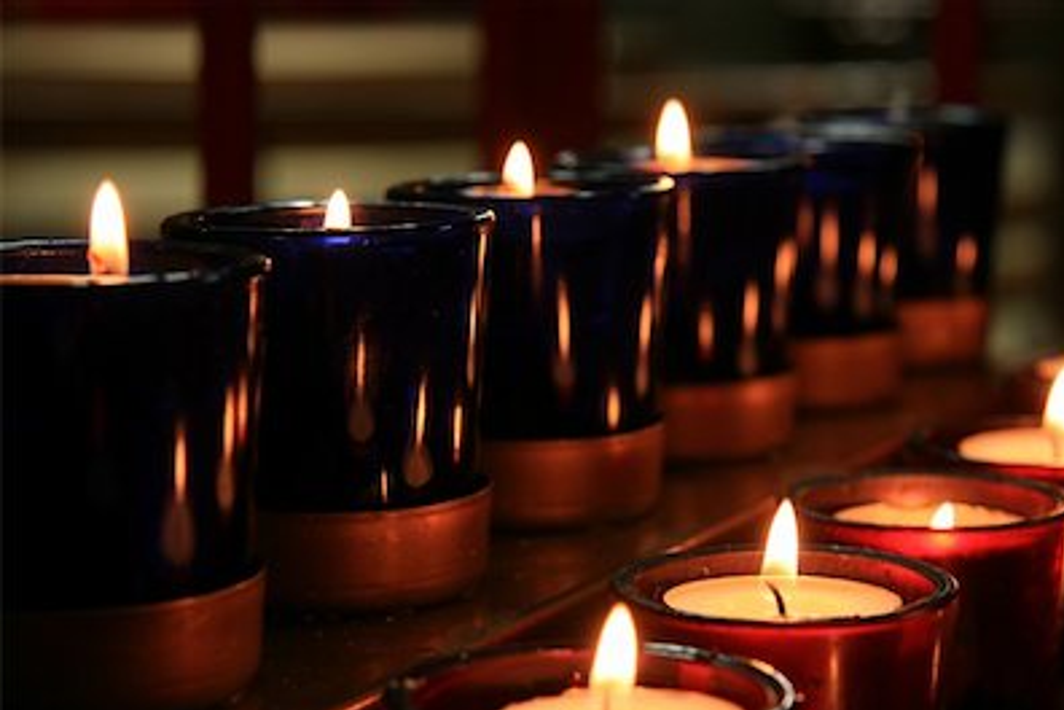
The true length of the blue glass candle holder at pixel (369, 402), not its pixel size, is 6.7cm.
Looking through the camera, the gold metal candle base at pixel (133, 657) is about 53.9cm away.
From the viewpoint of this photo, the blue glass candle holder at pixel (369, 402) is 59.6cm away.
In camera coordinates, the lit candle at pixel (995, 593) has a depth of 63.0cm.
The estimated distance from the blue glass candle holder at pixel (369, 402) to the gold metal candle base at pixel (133, 657) is 7.6cm.
